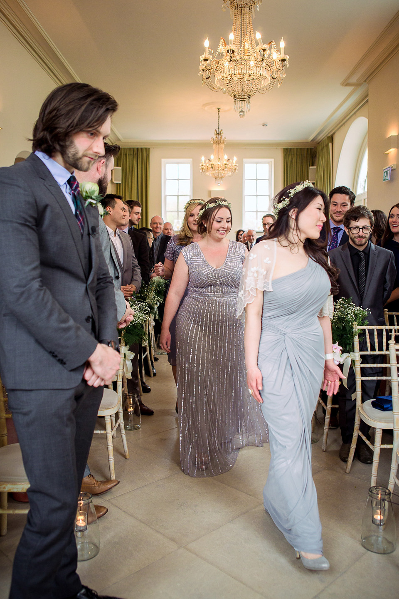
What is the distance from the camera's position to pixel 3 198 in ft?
4.45

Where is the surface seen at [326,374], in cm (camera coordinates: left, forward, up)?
(-72, 261, -43)

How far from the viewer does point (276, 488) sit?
2264 millimetres

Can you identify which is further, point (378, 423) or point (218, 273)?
point (218, 273)

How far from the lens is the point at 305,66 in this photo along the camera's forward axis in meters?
7.82

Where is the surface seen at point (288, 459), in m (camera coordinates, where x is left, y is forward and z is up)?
(-0.43, 2.22, -0.78)

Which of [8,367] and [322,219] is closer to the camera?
[8,367]

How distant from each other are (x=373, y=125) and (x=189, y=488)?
23.2 feet

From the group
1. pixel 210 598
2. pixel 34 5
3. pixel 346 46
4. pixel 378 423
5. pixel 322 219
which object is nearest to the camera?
pixel 210 598

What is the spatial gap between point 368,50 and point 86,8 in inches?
169

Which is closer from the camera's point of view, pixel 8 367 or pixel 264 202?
pixel 8 367

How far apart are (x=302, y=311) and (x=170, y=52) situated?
21.1 feet

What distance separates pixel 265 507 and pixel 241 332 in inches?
50.6

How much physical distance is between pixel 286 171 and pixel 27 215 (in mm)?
12400

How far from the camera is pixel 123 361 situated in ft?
11.5

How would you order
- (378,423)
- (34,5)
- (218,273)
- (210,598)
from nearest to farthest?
(210,598) < (378,423) < (218,273) < (34,5)

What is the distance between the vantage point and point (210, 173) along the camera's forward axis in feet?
35.1

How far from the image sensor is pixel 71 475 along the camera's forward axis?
1503mm

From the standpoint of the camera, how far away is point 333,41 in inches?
274

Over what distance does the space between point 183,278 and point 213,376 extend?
0.77 m

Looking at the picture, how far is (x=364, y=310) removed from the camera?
3.47m

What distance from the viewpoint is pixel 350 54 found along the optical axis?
739 centimetres

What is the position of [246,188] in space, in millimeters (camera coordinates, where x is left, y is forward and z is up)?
(-1363, 13336, 3241)
